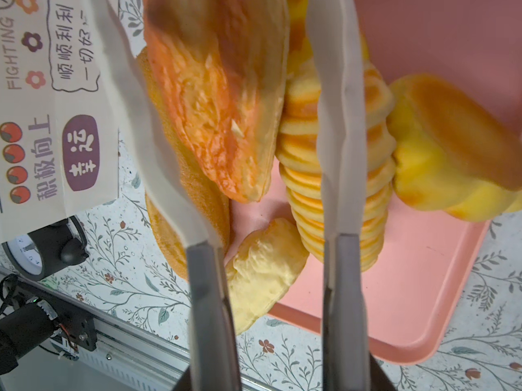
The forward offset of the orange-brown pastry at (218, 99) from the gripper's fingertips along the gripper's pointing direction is 2.6in.
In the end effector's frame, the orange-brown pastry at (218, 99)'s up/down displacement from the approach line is 2.7in up.
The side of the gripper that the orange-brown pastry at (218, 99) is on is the left.
